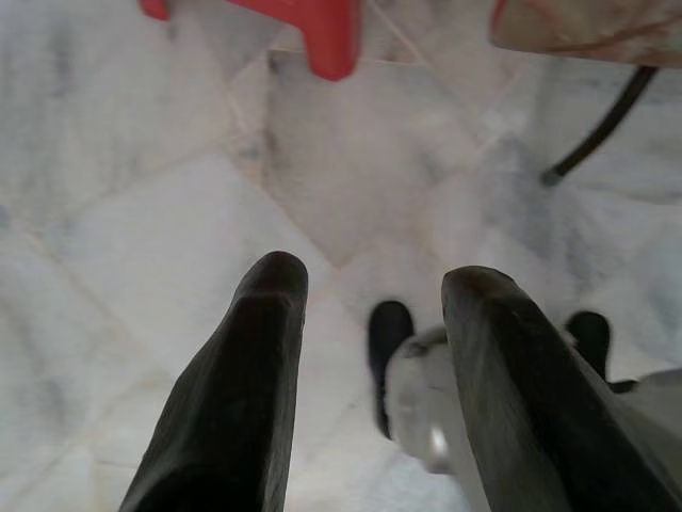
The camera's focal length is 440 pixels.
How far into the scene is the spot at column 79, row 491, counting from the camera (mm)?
625mm
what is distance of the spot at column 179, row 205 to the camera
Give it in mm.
640mm
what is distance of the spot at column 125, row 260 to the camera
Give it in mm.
639mm
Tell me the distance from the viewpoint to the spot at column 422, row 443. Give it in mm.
265mm
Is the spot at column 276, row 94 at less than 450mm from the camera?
no
